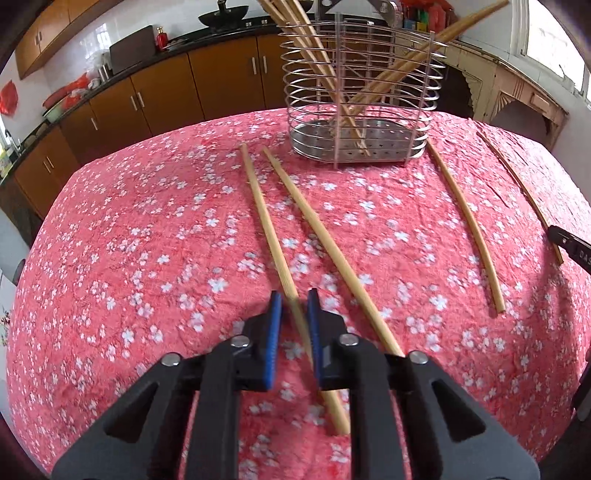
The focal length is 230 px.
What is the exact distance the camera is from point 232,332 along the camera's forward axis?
0.117 m

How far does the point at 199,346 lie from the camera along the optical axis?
0.366 ft

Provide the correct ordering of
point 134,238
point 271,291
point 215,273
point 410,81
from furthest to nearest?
point 410,81, point 134,238, point 215,273, point 271,291

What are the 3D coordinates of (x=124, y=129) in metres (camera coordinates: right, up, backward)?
(-1.082, 0.701, -1.018)

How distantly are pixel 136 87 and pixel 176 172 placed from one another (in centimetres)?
127.3

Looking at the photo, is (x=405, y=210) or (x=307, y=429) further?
(x=405, y=210)

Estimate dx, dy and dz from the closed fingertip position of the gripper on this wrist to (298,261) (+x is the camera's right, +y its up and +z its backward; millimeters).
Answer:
(3, 21, -11)

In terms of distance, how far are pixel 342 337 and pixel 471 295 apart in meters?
0.108

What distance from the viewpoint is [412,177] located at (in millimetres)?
187

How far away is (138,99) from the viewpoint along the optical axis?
0.896 m

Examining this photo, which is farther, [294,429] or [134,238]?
[134,238]

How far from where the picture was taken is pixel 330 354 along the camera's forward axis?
0.246 feet

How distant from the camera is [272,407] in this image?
0.301 ft

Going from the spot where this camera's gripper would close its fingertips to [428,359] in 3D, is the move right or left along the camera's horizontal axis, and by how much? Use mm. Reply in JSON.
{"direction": "right", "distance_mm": 49}

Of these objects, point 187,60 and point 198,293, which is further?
point 187,60

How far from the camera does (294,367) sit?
104 millimetres

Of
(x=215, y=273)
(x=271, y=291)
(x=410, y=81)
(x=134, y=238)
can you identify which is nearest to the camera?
(x=271, y=291)

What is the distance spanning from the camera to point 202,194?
0.186 m

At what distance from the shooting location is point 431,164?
0.655 ft

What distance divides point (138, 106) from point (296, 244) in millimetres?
1450

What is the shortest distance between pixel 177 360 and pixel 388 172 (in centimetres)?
20.8

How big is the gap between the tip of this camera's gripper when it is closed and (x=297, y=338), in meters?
0.025

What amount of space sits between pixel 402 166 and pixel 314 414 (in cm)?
21.5

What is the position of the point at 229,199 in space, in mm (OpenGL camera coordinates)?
(-53, 33, -179)

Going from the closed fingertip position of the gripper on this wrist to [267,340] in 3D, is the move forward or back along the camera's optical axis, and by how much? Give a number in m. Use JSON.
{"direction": "back", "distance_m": 0.049}

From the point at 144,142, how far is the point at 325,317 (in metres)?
0.358

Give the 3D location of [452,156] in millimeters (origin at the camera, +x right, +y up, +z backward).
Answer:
(188, 100, -211)
